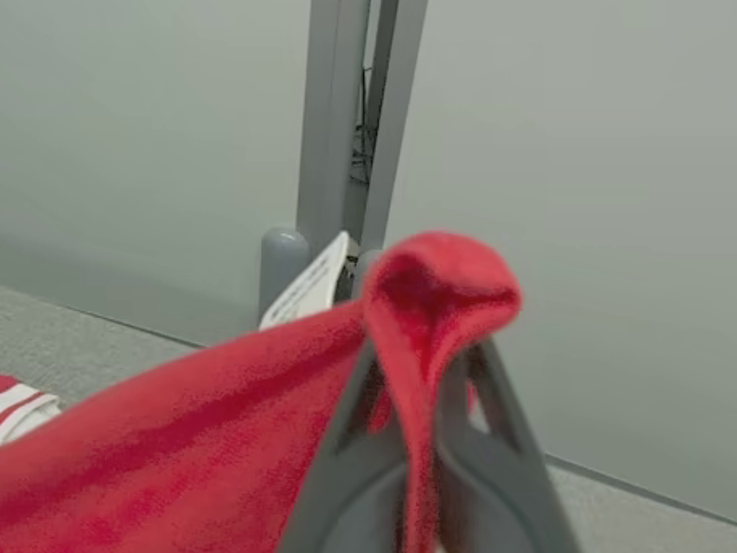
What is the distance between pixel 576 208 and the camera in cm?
53.6

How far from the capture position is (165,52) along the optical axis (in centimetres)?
55.1

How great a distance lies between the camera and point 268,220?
2.005ft

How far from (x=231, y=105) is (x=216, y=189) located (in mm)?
71

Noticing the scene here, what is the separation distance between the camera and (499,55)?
491 mm

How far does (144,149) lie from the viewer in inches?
23.61

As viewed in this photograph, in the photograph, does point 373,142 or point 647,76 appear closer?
point 647,76

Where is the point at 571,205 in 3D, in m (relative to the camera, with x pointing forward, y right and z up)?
(0.535, 0.139, 0.049)

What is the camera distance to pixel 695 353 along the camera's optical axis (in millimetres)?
572

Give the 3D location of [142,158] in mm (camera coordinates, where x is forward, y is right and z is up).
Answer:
(605, -166, 87)

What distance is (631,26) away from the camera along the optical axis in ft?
1.510

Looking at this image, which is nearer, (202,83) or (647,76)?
(647,76)

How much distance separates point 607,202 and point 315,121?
20.8 cm

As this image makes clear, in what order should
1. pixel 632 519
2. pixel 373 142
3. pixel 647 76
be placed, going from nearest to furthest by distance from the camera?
1. pixel 632 519
2. pixel 647 76
3. pixel 373 142

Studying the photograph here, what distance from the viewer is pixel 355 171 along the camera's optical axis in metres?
0.572

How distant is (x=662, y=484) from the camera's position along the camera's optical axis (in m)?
0.654

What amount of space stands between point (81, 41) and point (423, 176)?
0.251m

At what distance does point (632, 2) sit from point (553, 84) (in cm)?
6.7

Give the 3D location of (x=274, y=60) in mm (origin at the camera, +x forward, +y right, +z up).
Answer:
(537, -61, 144)

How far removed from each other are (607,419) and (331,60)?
0.354 metres

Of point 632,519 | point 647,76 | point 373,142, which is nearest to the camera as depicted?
point 632,519

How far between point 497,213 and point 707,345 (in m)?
0.185
